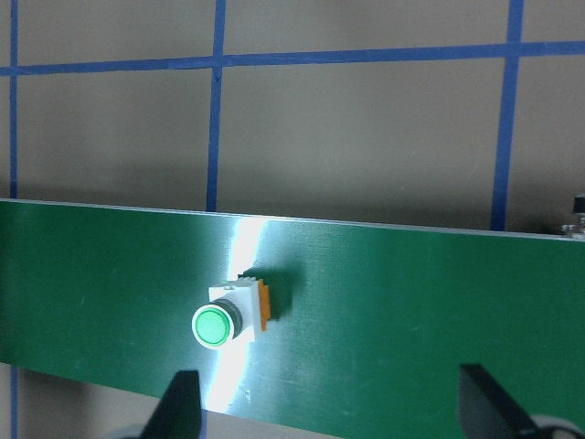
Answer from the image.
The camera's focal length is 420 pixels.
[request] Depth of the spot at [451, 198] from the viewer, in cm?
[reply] The spot at [451, 198] appears at a camera distance of 33.2 cm.
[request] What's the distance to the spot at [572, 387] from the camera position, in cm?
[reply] Relative to the camera, the spot at [572, 387] sits at a depth of 25.2 cm.
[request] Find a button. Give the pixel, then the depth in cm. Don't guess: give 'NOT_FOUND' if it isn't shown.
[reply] [225, 319], 27.0 cm
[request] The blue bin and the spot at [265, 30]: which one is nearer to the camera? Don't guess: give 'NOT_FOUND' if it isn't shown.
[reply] NOT_FOUND
